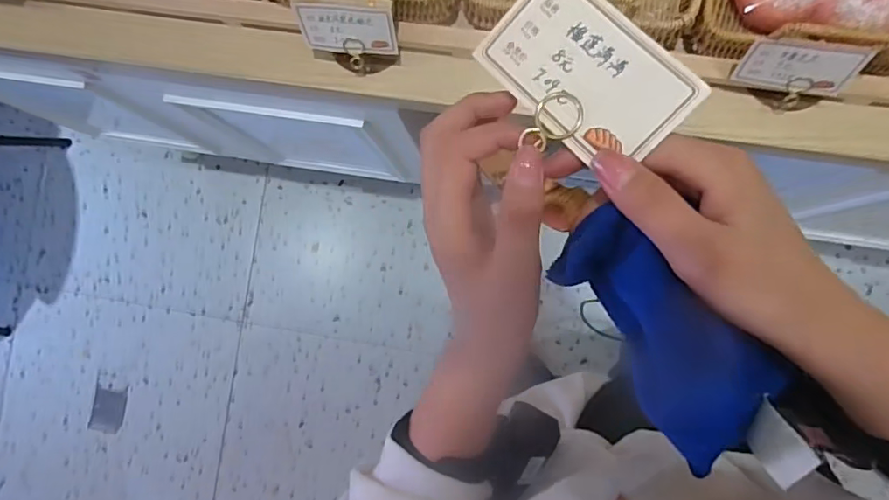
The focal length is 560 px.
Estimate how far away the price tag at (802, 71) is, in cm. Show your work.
Opposite edges: (729, 81), (875, 50)
Physical size: about 12.6 cm
Apparent size = sqrt((875 - 729)^2 + (81 - 50)^2) = 149 px
Distance = focal length * physical size / apparent size = 560 * 12.6 / 149 = 47.4 cm
